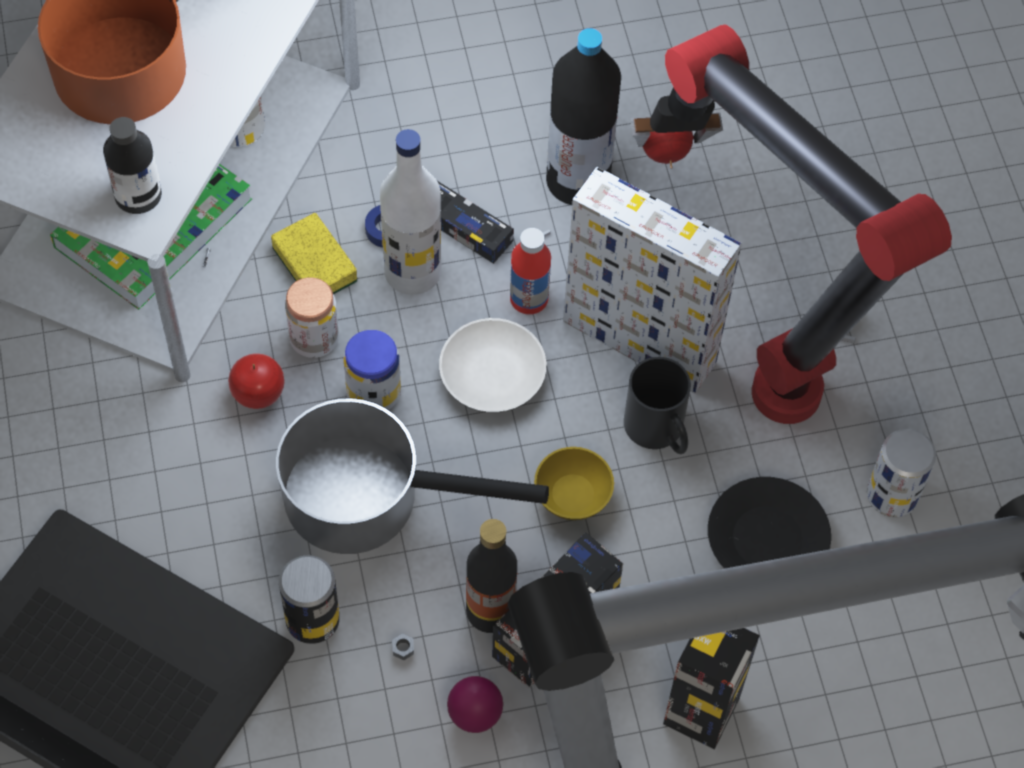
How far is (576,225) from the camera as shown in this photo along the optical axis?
264.9cm

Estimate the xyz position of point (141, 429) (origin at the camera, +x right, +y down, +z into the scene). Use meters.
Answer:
(-0.472, 0.058, 2.771)

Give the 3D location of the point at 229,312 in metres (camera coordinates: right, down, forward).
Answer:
(-0.371, -0.094, 2.857)

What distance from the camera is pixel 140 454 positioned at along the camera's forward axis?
2.75 metres

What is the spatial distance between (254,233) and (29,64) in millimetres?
382

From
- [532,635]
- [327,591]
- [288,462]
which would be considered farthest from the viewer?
[288,462]

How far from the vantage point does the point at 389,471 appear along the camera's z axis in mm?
2745

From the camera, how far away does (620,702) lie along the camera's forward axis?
2608mm

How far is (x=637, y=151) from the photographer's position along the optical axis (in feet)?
9.82

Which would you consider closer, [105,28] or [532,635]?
[532,635]

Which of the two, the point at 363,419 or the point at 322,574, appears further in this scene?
the point at 363,419

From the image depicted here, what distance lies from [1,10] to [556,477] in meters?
1.07

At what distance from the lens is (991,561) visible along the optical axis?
2.10 m

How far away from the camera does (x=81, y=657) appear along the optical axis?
8.553ft

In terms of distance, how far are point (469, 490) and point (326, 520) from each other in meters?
0.18

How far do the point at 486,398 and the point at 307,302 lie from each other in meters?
0.26

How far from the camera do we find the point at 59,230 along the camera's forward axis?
2862 mm
